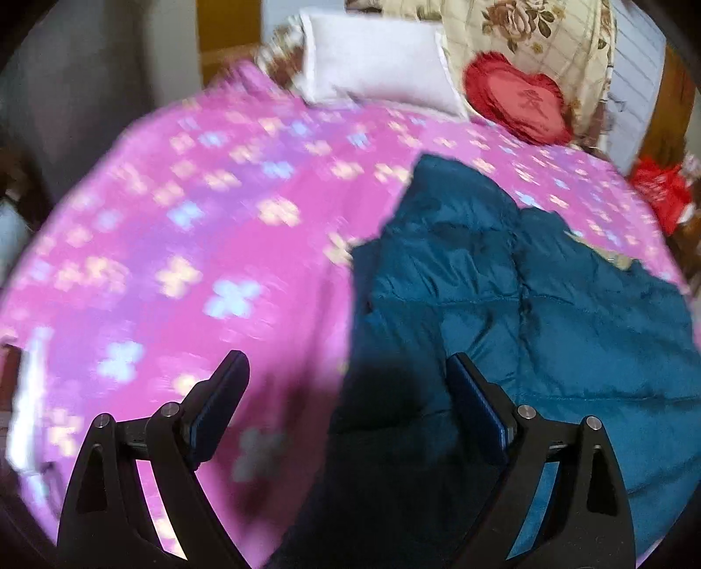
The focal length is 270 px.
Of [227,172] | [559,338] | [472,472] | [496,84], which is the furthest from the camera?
[496,84]

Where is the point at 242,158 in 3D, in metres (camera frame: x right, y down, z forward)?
(-0.145, -0.178, 0.324)

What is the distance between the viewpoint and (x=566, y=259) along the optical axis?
0.491ft

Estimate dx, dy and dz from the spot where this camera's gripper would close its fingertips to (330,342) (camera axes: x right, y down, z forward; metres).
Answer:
(-0.011, 0.001, 0.043)

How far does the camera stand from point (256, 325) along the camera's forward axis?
6.94 inches

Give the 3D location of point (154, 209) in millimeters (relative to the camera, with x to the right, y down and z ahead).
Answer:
(-231, -92, 252)

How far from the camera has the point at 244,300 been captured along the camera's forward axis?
187 millimetres

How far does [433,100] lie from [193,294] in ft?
2.208

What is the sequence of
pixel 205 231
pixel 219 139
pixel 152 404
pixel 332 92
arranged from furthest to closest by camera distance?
pixel 332 92
pixel 219 139
pixel 205 231
pixel 152 404

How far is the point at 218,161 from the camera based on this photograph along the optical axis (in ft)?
1.046

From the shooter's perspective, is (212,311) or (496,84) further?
(496,84)

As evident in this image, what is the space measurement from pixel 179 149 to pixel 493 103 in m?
0.889

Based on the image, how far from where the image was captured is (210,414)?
7.1cm

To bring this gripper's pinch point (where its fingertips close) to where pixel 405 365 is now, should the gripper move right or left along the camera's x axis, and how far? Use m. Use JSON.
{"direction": "right", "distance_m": 0.024}

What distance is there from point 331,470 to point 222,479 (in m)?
0.081

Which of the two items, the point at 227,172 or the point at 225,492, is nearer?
the point at 225,492

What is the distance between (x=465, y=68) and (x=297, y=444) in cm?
104.1

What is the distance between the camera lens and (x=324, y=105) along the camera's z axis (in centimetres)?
48.9

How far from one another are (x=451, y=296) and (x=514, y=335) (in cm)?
3.9

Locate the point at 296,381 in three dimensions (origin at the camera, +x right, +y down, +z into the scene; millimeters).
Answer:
(-31, 58, 156)

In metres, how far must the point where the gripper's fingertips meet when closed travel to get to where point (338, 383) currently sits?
0.036

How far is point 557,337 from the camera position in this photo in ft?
0.349

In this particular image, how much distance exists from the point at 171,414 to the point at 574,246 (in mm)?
273

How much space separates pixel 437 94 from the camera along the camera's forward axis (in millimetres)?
525

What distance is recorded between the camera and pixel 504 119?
64.5 centimetres

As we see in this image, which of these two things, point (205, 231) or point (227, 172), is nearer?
point (205, 231)

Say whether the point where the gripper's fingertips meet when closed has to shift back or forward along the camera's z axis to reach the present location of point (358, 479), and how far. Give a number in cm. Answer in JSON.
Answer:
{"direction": "back", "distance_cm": 5.1}
